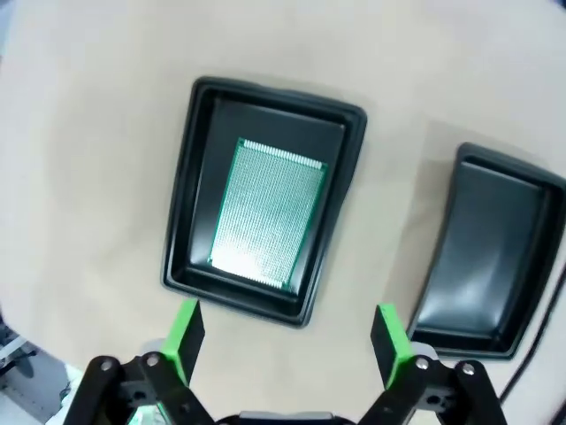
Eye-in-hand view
1. If I'm looking through this camera, how far away is the BCB at [266, 215] (cm)?
27.7 cm.
2. Does the ESD tray at [181, 189] or the surface at [164, 403] sit farther from the camera?
The ESD tray at [181, 189].
3. Of the surface at [414, 118] and the surface at [197, 269], is the latter farther from the camera? True or false?
True.
